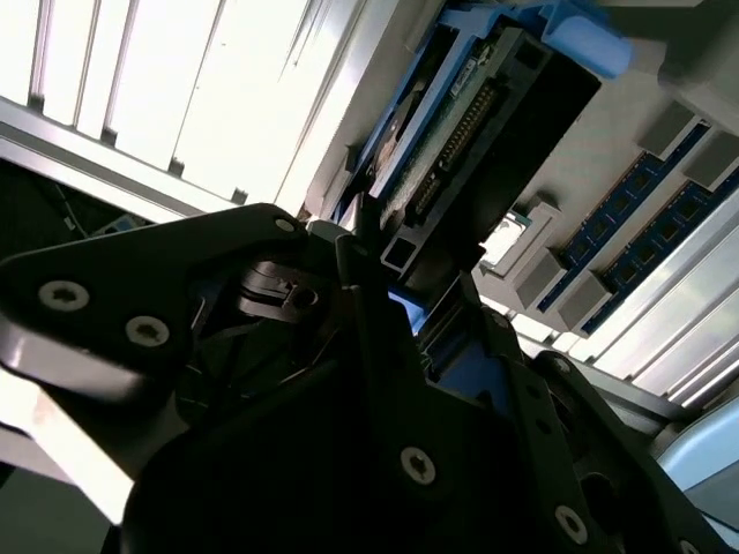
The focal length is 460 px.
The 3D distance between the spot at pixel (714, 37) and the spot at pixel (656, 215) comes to 19 centimeters.
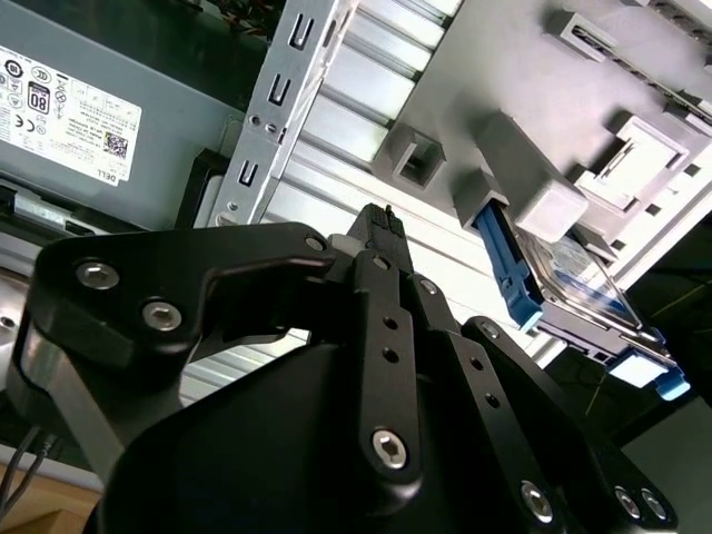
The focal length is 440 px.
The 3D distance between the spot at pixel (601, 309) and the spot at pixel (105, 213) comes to 28 centimeters.
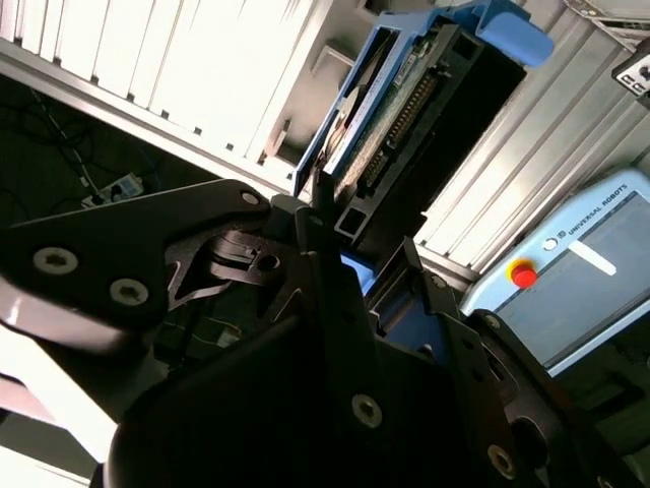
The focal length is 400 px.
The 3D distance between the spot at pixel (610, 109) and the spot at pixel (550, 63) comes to 10 centimeters.
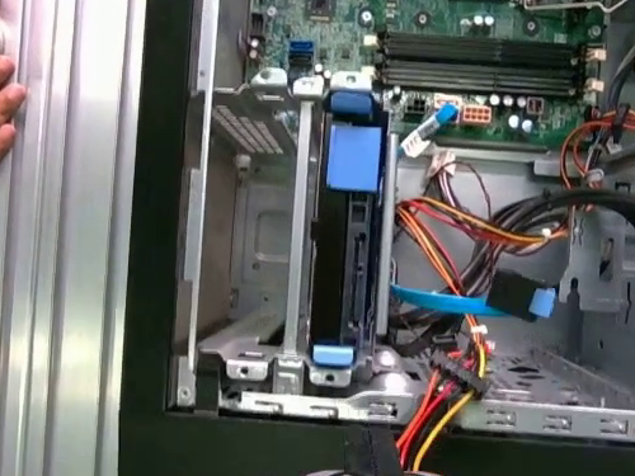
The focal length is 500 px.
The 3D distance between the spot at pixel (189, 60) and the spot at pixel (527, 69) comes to 24 centimeters.
